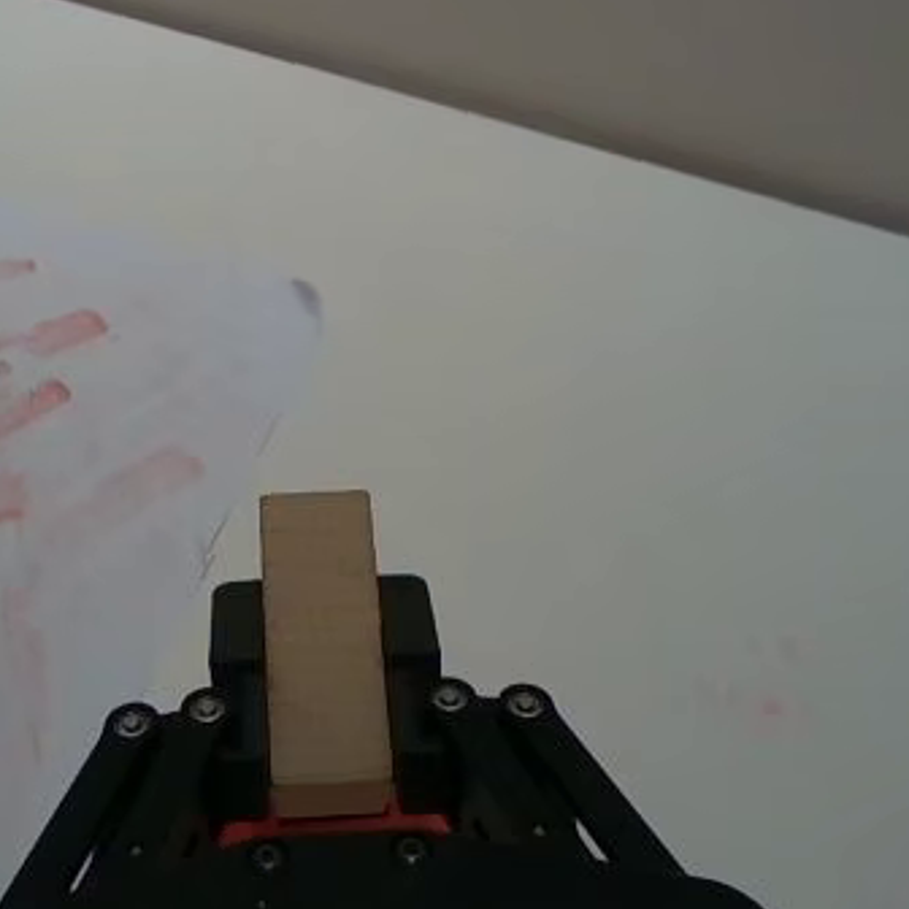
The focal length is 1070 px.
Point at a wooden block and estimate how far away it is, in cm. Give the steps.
Pixel: (323, 653)
Edges: (263, 657), (382, 652)
Size in the image = sqrt((382 - 263)^2 + (657 - 652)^2) = 119 px
Physical size: about 1.7 cm
Distance = focal length * physical size / size in the image = 1070 * 1.7 / 119 = 15.3 cm
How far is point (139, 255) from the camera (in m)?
0.295
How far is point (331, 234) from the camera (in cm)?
30.1
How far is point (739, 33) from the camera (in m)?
0.300
